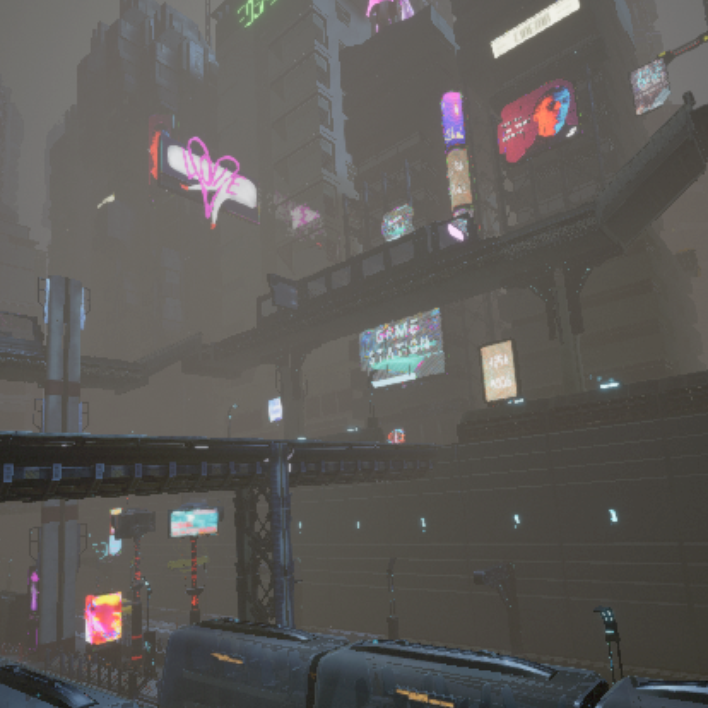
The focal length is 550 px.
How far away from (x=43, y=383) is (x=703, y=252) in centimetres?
8189

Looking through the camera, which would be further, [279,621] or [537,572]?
[537,572]

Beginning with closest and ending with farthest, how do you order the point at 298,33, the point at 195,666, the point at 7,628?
the point at 195,666 < the point at 7,628 < the point at 298,33

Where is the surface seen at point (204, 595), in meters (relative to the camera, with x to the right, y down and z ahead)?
(-13.10, 21.49, 48.09)

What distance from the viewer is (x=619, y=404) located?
27613 mm

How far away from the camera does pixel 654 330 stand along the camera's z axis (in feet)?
123

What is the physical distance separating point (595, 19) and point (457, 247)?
24306 millimetres

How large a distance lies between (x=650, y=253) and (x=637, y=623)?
2483cm

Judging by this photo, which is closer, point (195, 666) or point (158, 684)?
point (195, 666)

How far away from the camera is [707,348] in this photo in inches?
2843

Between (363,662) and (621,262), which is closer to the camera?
(363,662)

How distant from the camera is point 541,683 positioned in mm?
23893

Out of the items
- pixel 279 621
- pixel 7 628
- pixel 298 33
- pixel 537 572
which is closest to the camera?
pixel 279 621

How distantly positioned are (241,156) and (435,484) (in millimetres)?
63341

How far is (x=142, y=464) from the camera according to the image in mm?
21188

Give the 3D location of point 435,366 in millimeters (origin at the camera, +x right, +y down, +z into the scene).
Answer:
(7306, 1239, 48072)

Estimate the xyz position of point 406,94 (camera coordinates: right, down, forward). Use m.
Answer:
(5.34, -25.14, 55.60)

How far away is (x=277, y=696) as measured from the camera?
16520 millimetres

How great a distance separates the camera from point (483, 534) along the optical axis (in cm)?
3151

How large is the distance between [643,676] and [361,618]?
62.2 feet

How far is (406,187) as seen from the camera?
170 feet

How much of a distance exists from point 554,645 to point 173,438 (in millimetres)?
22586

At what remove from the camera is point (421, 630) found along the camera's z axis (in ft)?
109
